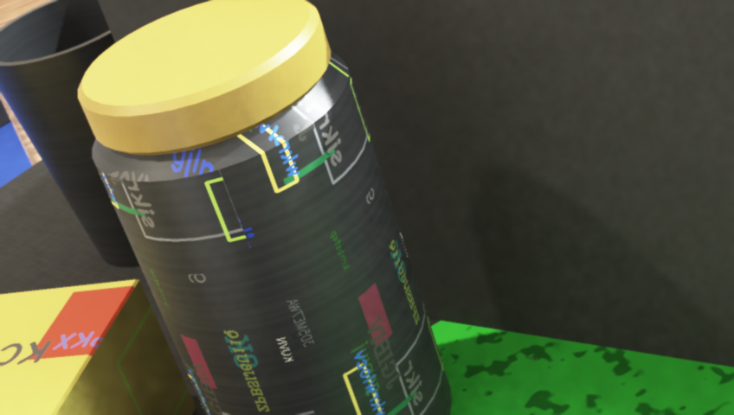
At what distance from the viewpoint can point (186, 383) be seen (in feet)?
1.587

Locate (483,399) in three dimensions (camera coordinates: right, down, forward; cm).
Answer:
(3.7, 6.2, 42.8)

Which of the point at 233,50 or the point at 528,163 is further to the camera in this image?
the point at 528,163

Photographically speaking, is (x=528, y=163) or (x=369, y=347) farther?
(x=528, y=163)

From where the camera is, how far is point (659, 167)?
0.380 meters

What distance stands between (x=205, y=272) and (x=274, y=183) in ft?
0.108

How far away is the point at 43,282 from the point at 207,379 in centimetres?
21.7

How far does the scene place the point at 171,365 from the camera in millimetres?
455

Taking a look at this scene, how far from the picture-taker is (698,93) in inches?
14.11

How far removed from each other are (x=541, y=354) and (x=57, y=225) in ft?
0.912

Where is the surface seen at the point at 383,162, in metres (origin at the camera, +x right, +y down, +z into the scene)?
(0.006, -0.015, 0.442)

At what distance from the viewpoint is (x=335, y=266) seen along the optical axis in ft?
1.195

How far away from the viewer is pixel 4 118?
2.617 m

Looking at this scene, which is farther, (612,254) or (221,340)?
(612,254)

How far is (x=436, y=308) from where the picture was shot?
0.469 metres

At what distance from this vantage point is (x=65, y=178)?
54.8cm

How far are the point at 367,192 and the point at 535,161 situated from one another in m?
0.062
